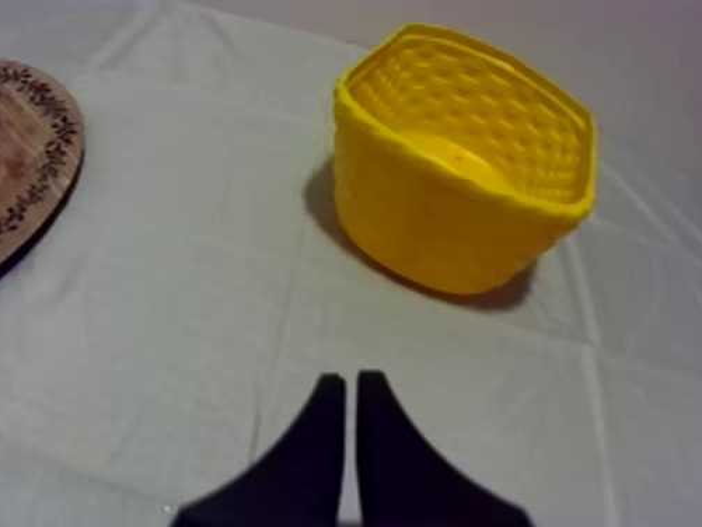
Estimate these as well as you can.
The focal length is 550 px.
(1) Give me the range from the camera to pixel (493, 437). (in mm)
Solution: roughly 305 millimeters
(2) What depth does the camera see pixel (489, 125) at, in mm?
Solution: roughly 475 millimeters
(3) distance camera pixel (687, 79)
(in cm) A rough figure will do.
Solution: roughly 57 centimeters
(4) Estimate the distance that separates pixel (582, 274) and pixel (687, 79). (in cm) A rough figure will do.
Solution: roughly 36 centimeters
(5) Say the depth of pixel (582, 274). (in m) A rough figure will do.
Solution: roughly 0.44 meters
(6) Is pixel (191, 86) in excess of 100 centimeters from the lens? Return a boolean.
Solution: false
